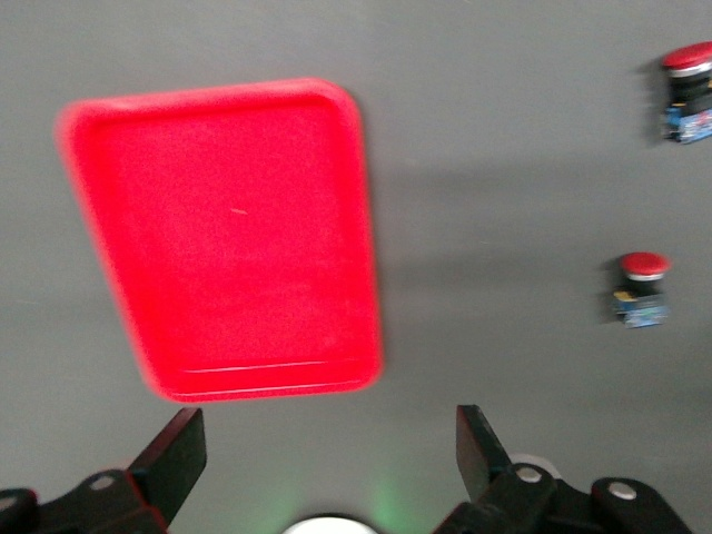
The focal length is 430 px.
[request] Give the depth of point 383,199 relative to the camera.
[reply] 43.5 cm
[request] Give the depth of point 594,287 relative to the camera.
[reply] 47.5 cm
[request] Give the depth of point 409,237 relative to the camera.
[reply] 45.1 cm
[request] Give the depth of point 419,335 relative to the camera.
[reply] 49.9 cm
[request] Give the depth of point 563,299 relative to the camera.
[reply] 48.1 cm
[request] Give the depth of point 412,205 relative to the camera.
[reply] 43.7 cm
